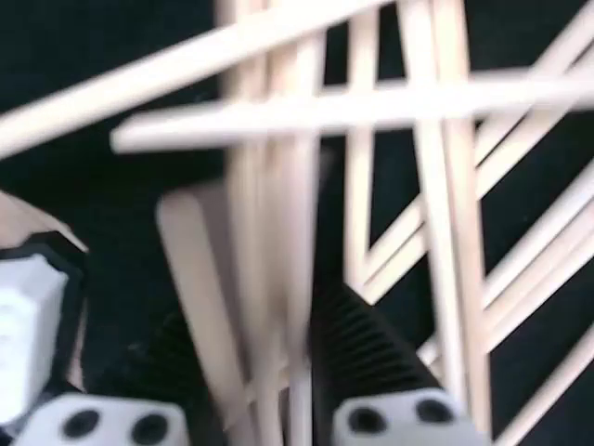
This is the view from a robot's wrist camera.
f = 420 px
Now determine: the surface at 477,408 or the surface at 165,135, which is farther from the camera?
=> The surface at 477,408
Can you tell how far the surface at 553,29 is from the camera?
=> 8.5 cm
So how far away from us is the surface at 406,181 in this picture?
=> 10.4 cm
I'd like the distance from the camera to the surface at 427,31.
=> 8.6 cm
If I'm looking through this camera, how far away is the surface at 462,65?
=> 8.9 cm
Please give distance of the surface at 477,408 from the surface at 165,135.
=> 13.1 cm
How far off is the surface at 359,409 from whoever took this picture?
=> 7.6 cm
